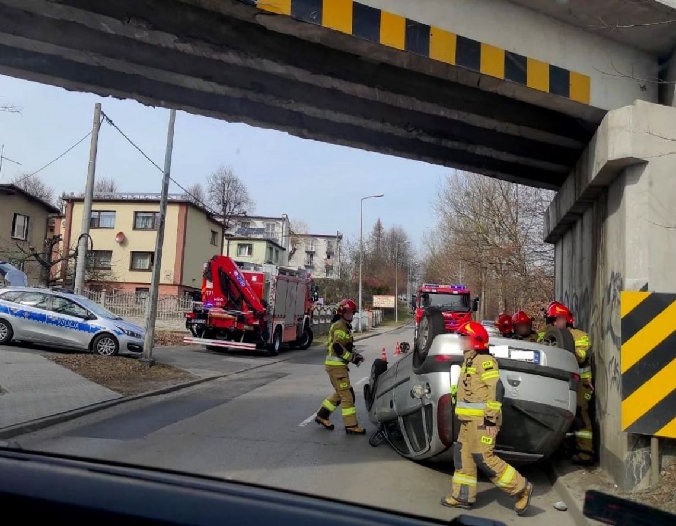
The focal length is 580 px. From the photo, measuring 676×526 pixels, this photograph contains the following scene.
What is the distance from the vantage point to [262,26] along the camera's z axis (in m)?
5.42

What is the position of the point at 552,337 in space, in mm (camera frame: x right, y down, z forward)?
(2505, 866, 6793)

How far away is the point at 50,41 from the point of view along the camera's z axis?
5.93m

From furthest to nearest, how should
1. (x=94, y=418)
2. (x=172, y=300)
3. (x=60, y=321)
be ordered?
1. (x=172, y=300)
2. (x=60, y=321)
3. (x=94, y=418)

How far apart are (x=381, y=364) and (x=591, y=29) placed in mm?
4983

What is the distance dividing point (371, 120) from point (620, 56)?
288 centimetres

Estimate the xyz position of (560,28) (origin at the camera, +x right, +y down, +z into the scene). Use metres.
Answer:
(2.41, -2.54, 6.28)

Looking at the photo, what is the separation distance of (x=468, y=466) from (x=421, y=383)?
3.42 ft

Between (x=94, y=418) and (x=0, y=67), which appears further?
(x=94, y=418)

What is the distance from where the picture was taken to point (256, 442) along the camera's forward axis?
24.5 ft

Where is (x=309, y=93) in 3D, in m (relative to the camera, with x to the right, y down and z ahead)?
(-0.33, -1.98, 6.80)

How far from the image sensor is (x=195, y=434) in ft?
25.7

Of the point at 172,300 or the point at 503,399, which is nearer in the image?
the point at 503,399

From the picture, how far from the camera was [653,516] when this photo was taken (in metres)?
1.83

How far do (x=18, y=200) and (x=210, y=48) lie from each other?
35.9 meters

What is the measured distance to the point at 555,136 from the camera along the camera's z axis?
23.6 ft

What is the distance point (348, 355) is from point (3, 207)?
34.2 m

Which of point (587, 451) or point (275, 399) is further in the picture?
point (275, 399)

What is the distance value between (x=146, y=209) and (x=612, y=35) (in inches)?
1647

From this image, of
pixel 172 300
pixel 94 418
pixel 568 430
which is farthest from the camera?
pixel 172 300

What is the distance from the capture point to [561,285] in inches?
373

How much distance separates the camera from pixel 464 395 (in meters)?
5.29

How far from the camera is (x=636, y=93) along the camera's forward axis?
21.4 ft
